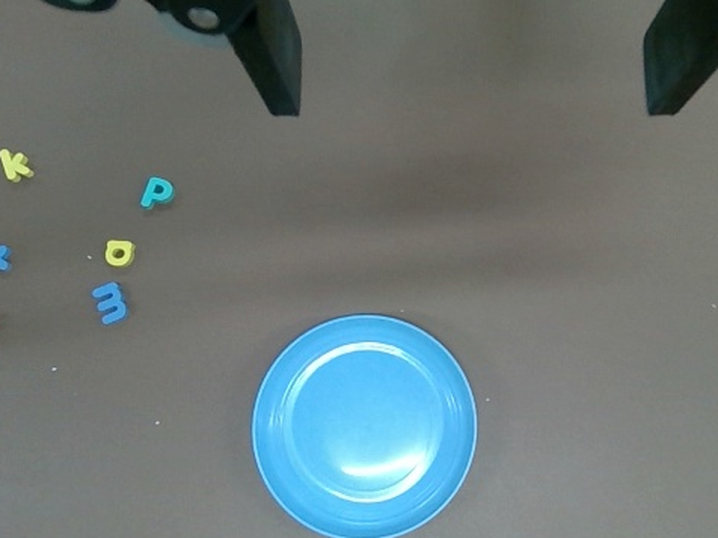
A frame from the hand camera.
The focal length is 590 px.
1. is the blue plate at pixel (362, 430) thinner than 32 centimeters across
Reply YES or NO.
YES
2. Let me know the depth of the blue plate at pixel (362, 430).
53.1 centimeters
